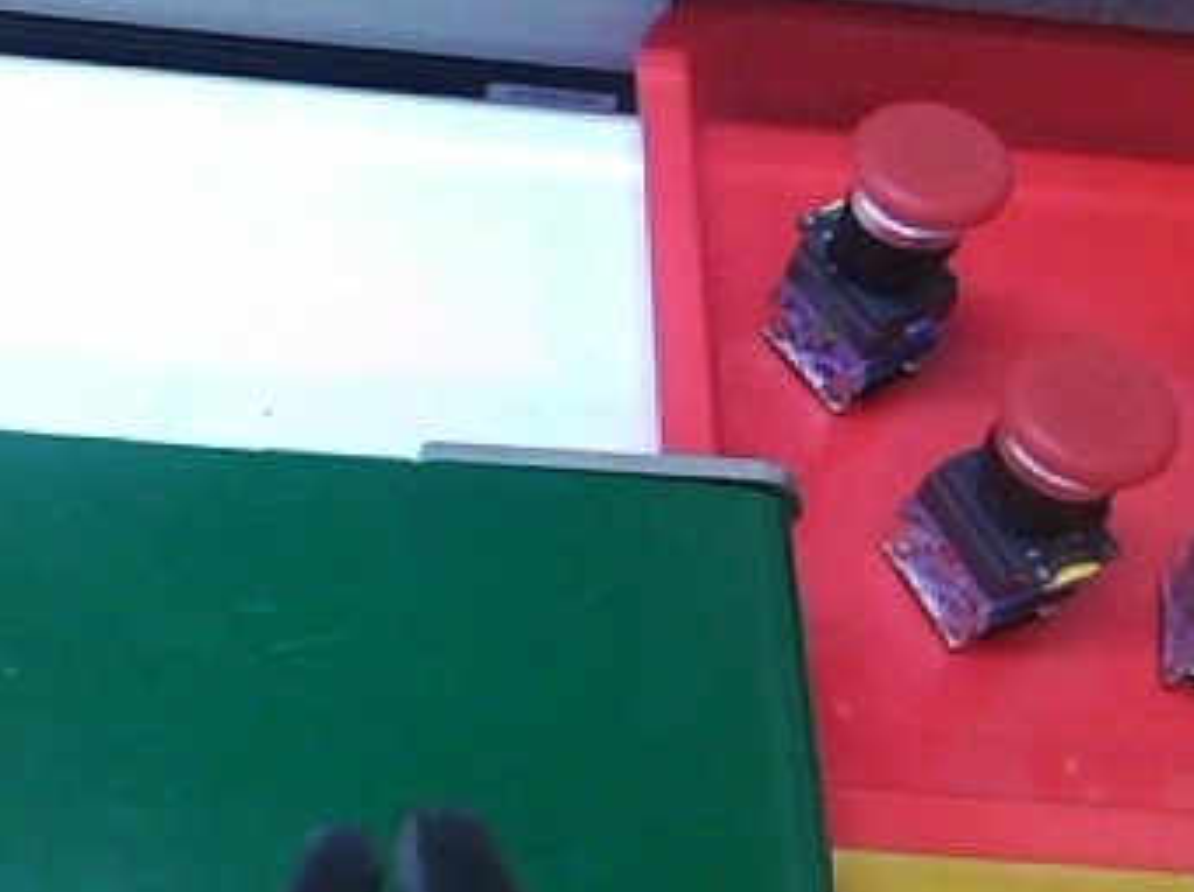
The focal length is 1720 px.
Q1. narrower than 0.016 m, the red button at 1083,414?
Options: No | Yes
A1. No

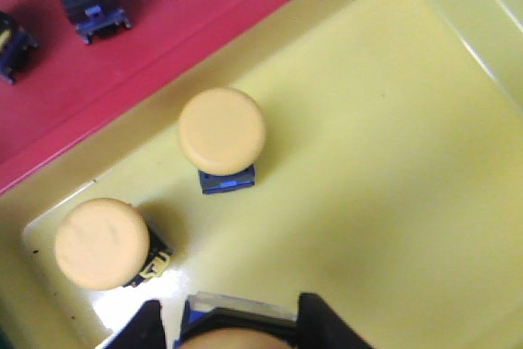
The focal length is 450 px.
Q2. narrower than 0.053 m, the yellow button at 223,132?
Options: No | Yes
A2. Yes

